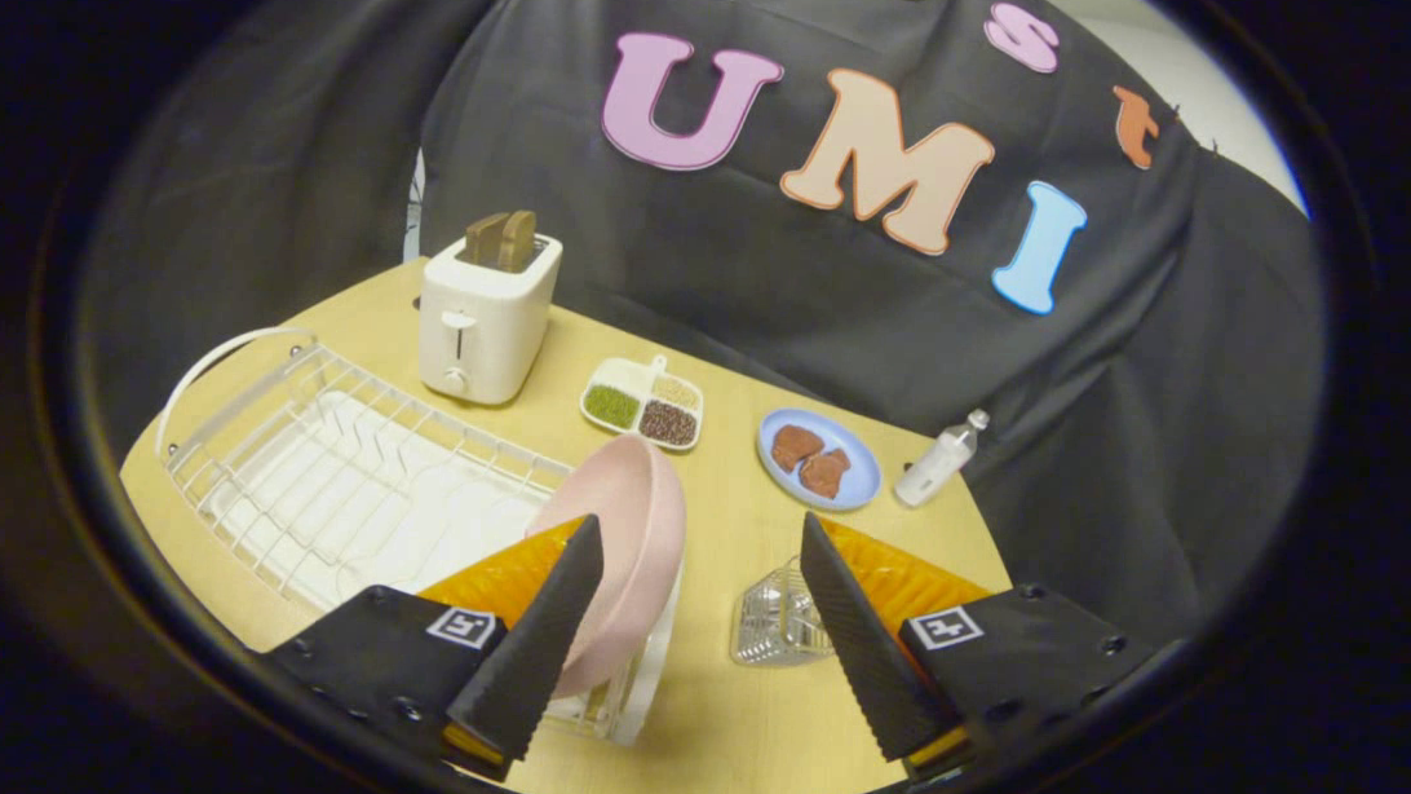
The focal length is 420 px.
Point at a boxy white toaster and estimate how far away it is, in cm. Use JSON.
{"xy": [486, 301], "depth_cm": 39.0}
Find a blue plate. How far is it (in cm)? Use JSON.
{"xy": [859, 482], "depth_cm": 56.4}
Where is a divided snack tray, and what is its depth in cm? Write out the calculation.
Location: (641, 402)
Endpoints: (589, 377), (702, 415)
Span in pixels = sqrt((702 - 589)^2 + (415 - 377)^2) = 119 px
True span: about 16.6 cm
Distance = focal length * true span / span in pixels = 420 * 16.6 / 119 = 58.6 cm
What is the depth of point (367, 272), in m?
0.714
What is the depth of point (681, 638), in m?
0.297
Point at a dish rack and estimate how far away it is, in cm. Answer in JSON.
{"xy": [366, 450], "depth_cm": 30.5}
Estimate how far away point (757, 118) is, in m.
0.631
